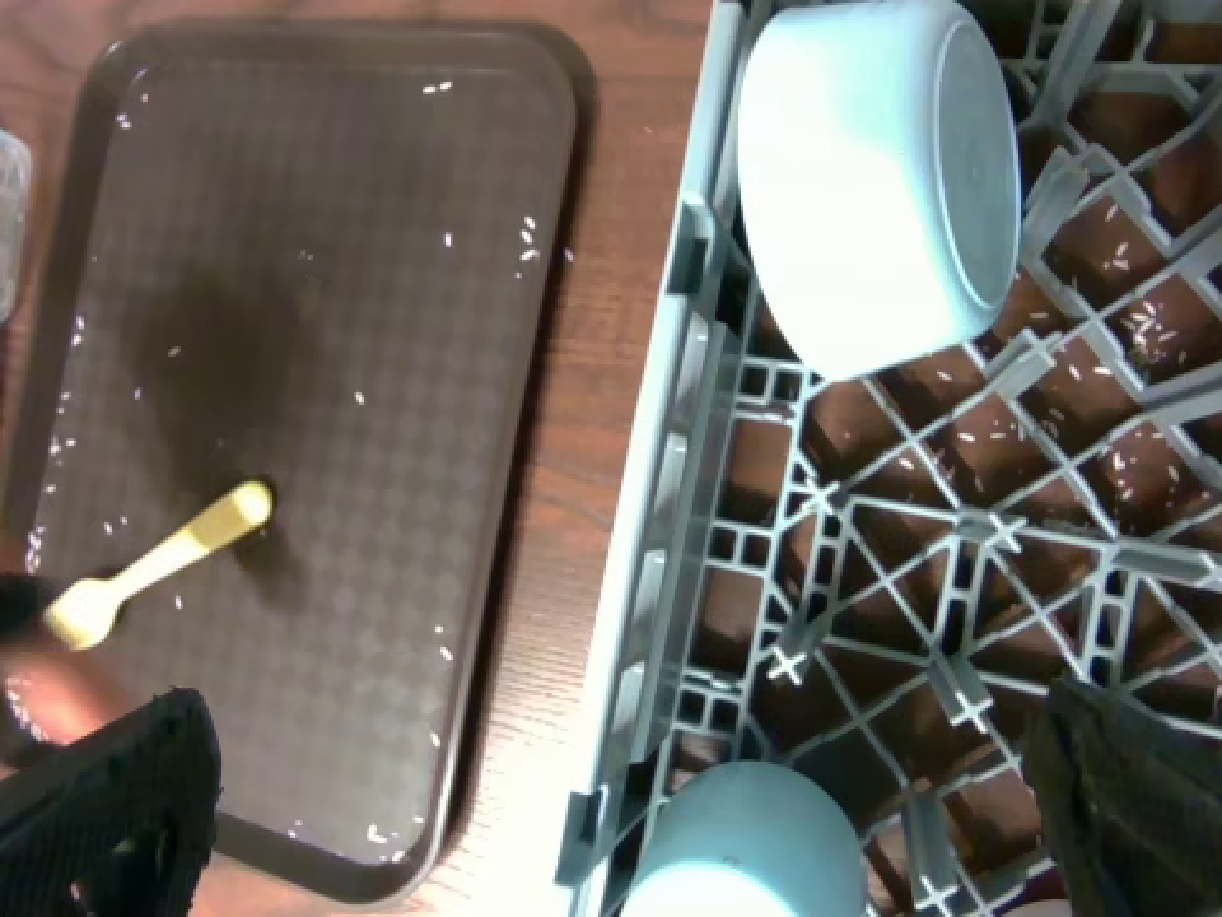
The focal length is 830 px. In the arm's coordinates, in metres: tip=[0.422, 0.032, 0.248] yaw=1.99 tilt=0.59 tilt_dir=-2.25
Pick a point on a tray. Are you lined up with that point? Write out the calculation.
Tray: at (286, 329)
Going straight down, the gripper lands at: (789, 601)
Gap right in the image ≈ -0.247 m
Gap up in the image ≈ 0.126 m
Image right, in the arm's axes = (cos(yaw), sin(yaw)) = (cos(1.99), sin(1.99)) = (-0.407, 0.913)
Image up, in the arm's axes = (-sin(yaw), cos(yaw)) = (-0.913, -0.407)
Move = gap right × image right + gap up × image up = -0.247 × (-0.407, 0.913) + 0.126 × (-0.913, -0.407) = (-0.015, -0.277) m
Goal = tip + move = (0.422, 0.032) + (-0.015, -0.277) = (0.407, -0.245) m
Length of the move = √((-0.015)² + (-0.277)²) = 0.277 m
Lined up (within 0.02 m)? 0.277 ≥ 0.02, so no
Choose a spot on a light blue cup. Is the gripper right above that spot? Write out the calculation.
Light blue cup: at (754, 844)
Going straight down, the gripper lands at: (789, 601)
Gap right in the image ≈ -0.001 m
Gap up in the image ≈ -0.060 m
Image right, in the arm's axes = (cos(yaw), sin(yaw)) = (cos(1.99), sin(1.99)) = (-0.407, 0.913)
Image up, in the arm's axes = (-sin(yaw), cos(yaw)) = (-0.913, -0.407)
Move = gap right × image right + gap up × image up = -0.001 × (-0.407, 0.913) + (-0.060) × (-0.913, -0.407) = (0.055, 0.024) m
Goal = tip + move = (0.422, 0.032) + (0.055, 0.024) = (0.477, 0.056) m
Length of the move = √(0.055² + 0.024²) = 0.060 m
Lined up (within 0.02 m)? 0.060 ≥ 0.02, so no
